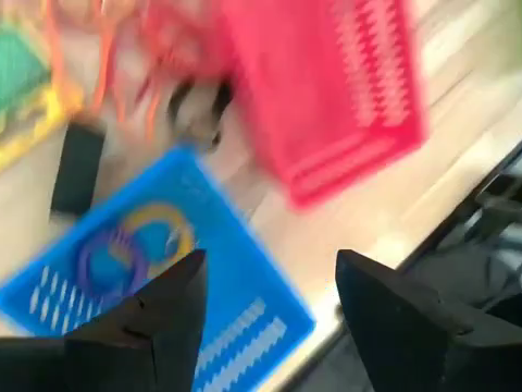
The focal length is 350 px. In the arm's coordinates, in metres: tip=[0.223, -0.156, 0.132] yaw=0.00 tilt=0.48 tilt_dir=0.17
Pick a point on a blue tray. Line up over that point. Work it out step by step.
Blue tray: at (228, 271)
Spot straight below the gripper: (162, 179)
Offset right in the picture: about 0.045 m
Offset up in the picture: about -0.075 m
Picture right, in the arm's axes = (cos(yaw), sin(yaw)) = (cos(0.00), sin(0.00)) = (1.000, 0.000)
Picture up, in the arm's axes = (-sin(yaw), cos(yaw)) = (0.000, 1.000)
Move = offset right * picture right + offset up * picture up = 0.045 * (1.000, 0.000) + (-0.075) * (0.000, 1.000) = (0.045, -0.075) m
Goal = tip + move = (0.223, -0.156) + (0.045, -0.075) = (0.268, -0.231) m
Length of the move = sqrt(0.045^2 + (-0.075)^2) = 0.087 m
Already lined up (within 0.02 m)? 0.087 >= 0.02, so no
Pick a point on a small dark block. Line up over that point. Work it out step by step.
Small dark block: at (77, 169)
Spot straight below the gripper: (162, 179)
Offset right in the picture: about -0.049 m
Offset up in the picture: about 0.013 m
Picture right, in the arm's axes = (cos(yaw), sin(yaw)) = (cos(0.00), sin(0.00)) = (1.000, 0.000)
Picture up, in the arm's axes = (-sin(yaw), cos(yaw)) = (0.000, 1.000)
Move = offset right * picture right + offset up * picture up = -0.049 * (1.000, 0.000) + 0.013 * (0.000, 1.000) = (-0.049, 0.013) m
Goal = tip + move = (0.223, -0.156) + (-0.049, 0.013) = (0.174, -0.143) m
Length of the move = sqrt((-0.049)^2 + 0.013^2) = 0.051 m
Already lined up (within 0.02 m)? 0.051 >= 0.02, so no
